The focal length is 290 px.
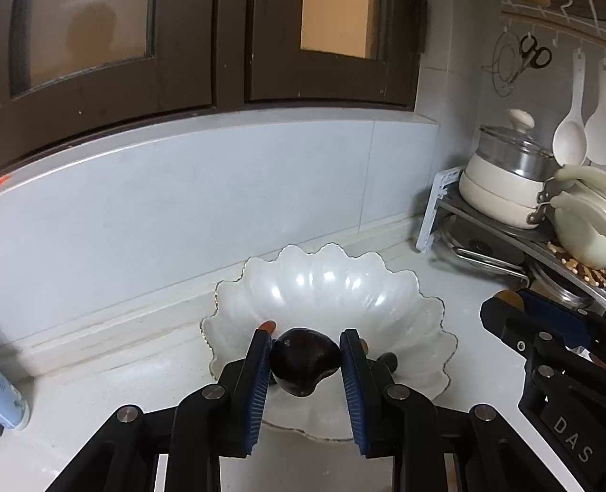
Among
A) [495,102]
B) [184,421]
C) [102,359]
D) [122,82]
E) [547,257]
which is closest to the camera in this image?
[184,421]

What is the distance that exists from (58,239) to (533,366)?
1.286 ft

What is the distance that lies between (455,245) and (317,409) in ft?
1.219

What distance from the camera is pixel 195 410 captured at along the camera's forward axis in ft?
0.208

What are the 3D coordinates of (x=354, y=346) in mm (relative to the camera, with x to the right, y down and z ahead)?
(19, 37, 103)

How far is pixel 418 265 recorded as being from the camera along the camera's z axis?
0.516 metres

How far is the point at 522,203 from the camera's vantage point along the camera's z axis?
365mm

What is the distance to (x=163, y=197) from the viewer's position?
0.958 ft

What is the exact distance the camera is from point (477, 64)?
1.451 ft

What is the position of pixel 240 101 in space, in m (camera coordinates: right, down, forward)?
(-0.082, -0.193, 0.348)

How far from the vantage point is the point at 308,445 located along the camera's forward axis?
0.247 metres

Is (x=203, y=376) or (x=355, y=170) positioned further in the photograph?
(x=355, y=170)

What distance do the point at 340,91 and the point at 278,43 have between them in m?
0.134

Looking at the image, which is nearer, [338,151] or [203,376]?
[203,376]

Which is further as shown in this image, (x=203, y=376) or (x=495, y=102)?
(x=495, y=102)

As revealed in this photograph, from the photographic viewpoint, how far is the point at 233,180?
0.331 metres

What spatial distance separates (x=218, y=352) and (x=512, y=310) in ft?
0.873

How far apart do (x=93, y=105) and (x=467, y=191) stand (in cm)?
56.3

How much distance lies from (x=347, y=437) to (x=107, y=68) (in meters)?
0.446

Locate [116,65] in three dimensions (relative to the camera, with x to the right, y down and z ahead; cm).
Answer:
(-21.4, -21.2, 23.8)

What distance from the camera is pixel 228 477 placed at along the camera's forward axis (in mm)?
210

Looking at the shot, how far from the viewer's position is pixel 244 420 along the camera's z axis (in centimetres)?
6.5

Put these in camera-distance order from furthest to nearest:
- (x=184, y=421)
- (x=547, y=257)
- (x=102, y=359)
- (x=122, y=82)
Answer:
(x=547, y=257), (x=102, y=359), (x=122, y=82), (x=184, y=421)
